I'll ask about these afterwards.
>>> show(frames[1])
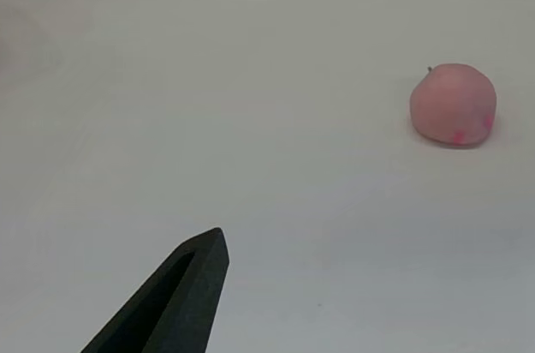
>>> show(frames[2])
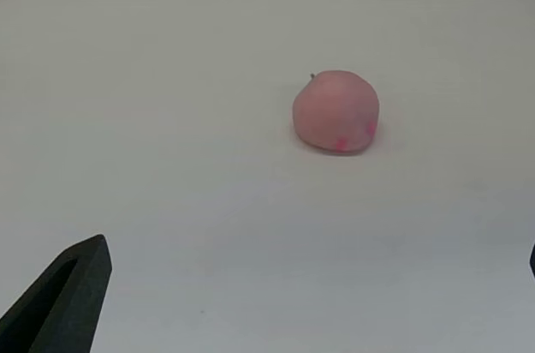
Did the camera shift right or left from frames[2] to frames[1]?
left
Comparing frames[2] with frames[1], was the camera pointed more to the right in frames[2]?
yes
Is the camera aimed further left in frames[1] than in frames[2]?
yes
